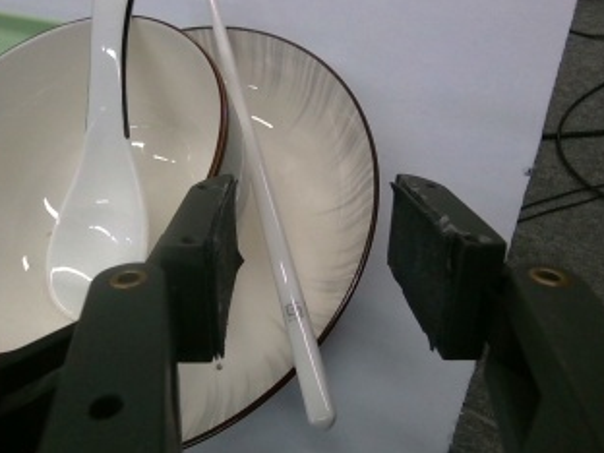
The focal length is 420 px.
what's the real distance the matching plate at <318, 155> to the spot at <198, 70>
roughly 61 millimeters
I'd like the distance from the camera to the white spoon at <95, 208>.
roughly 154 millimeters
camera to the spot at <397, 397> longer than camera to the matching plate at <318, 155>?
no
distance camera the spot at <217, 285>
roughly 80 millimeters
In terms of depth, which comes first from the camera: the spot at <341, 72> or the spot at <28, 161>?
the spot at <28, 161>
